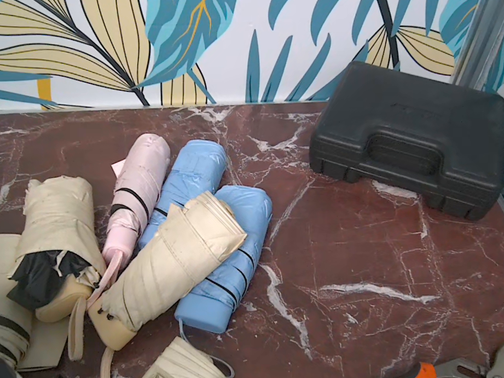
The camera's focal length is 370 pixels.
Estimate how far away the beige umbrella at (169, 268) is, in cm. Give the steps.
Actual size ~ 17.9 cm
Edges: (102, 356), (222, 202)
Size in the image = sqrt((222 - 102)**2 + (356 - 202)**2) = 195 px
Distance = focal length * actual size / size in the image = 370 * 17.9 / 195 = 34.0 cm
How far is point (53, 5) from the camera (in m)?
0.505
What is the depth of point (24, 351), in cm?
34.8
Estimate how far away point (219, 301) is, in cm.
36.8
